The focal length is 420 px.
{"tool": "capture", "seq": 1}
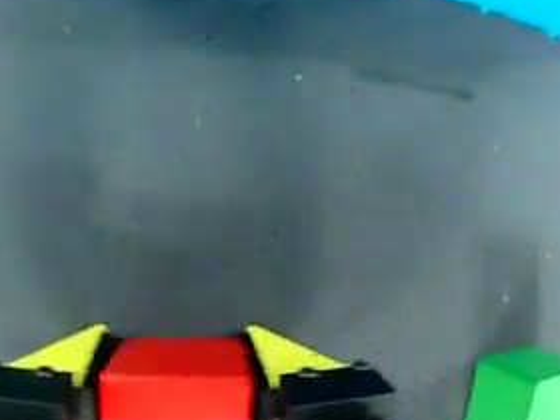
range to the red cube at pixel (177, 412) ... 8 cm
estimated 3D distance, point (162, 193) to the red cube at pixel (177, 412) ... 5 cm
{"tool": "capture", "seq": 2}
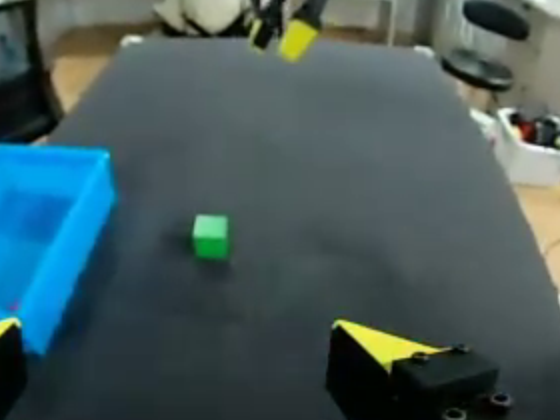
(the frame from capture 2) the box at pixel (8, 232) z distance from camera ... 41 cm
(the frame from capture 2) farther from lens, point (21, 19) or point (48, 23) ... Point (48, 23)
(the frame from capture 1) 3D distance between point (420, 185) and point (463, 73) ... 4 cm
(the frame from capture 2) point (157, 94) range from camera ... 68 cm
